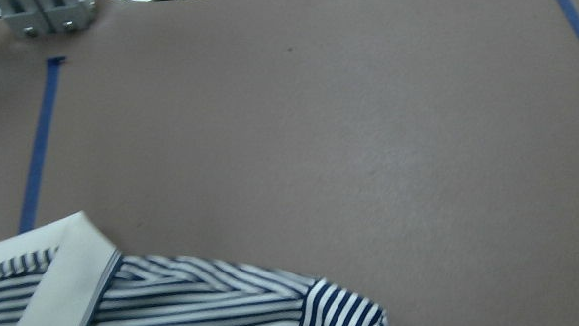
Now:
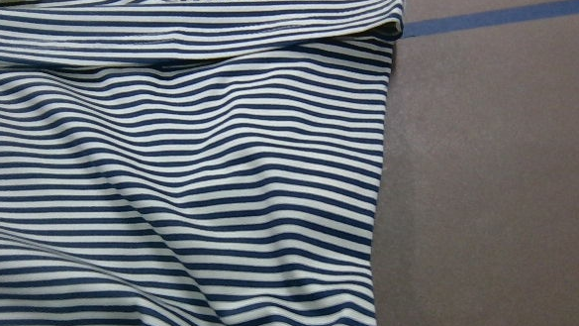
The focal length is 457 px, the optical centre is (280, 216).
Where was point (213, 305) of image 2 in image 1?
out of view
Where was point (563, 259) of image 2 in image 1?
out of view
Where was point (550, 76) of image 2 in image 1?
out of view
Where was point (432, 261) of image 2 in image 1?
out of view
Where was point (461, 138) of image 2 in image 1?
out of view
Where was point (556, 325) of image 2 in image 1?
out of view
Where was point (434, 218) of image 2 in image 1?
out of view
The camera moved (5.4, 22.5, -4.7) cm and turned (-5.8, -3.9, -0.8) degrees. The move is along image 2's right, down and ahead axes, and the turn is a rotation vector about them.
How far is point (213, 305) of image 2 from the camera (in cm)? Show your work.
Match in image 1: out of view, so can't triangulate
Estimated depth ≈ 18.8 cm
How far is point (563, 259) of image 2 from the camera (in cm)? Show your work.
Match in image 1: out of view, so can't triangulate
Estimated depth ≈ 19.1 cm
